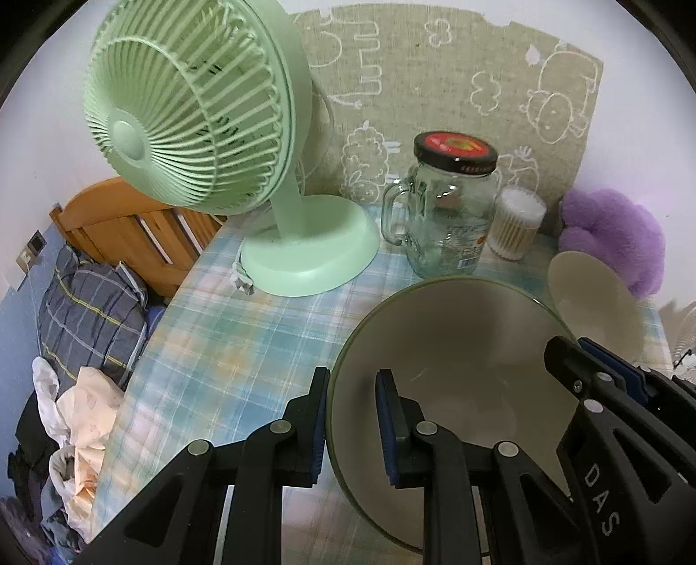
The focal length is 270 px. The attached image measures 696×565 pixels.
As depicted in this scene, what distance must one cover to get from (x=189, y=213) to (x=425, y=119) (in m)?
0.405

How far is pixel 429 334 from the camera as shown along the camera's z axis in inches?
5.43

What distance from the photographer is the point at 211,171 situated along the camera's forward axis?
0.135 m

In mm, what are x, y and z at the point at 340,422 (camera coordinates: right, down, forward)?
(-3, 54, 94)

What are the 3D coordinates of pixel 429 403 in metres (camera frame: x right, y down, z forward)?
(0.046, 0.068, 0.137)

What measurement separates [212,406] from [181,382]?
49 mm

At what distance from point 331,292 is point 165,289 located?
710mm

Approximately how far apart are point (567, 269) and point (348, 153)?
0.288 metres

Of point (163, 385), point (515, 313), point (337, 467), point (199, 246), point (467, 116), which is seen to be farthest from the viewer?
point (199, 246)

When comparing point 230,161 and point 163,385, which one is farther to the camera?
point 163,385

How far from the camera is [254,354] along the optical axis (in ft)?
0.782

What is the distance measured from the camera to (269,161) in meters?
0.144

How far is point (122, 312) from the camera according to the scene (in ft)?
1.894

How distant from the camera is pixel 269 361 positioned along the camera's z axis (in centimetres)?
23.2

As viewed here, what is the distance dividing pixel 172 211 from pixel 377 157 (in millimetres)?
423

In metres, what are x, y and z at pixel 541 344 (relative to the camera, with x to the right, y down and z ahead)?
(0.101, 0.030, 0.112)

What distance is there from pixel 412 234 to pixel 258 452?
22.8 centimetres

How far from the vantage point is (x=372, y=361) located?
0.120 meters

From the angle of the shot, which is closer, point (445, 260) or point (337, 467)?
point (337, 467)

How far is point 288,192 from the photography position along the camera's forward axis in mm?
264

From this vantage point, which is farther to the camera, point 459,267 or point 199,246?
point 199,246

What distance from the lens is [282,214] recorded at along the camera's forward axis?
0.922ft

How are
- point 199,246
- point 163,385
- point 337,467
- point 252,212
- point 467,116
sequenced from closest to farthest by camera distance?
1. point 337,467
2. point 163,385
3. point 467,116
4. point 252,212
5. point 199,246
